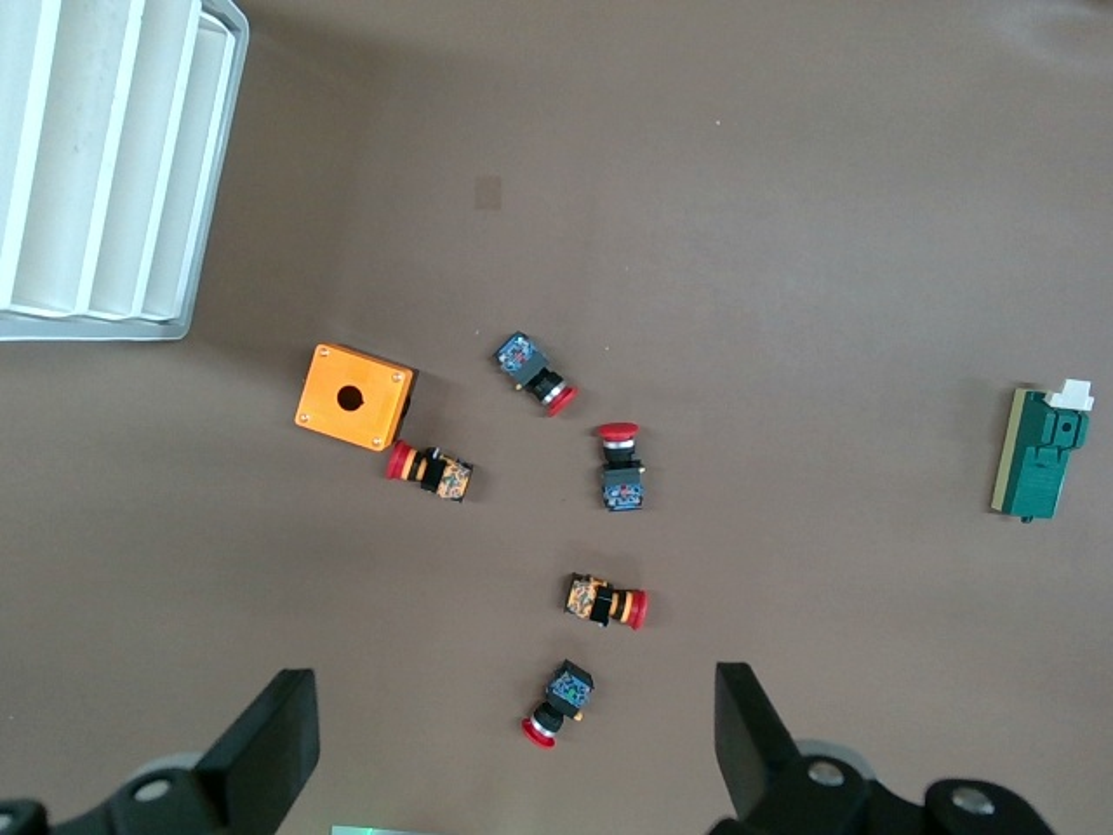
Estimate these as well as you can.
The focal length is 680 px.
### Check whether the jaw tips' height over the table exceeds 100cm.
No.

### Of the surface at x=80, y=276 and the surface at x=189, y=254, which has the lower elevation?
The surface at x=189, y=254.

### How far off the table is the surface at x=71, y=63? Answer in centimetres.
17.6cm.

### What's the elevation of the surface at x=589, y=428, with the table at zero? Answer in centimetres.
0.0cm.

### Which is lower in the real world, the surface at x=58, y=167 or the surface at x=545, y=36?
The surface at x=545, y=36.

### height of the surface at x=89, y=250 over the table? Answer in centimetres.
15.1cm.

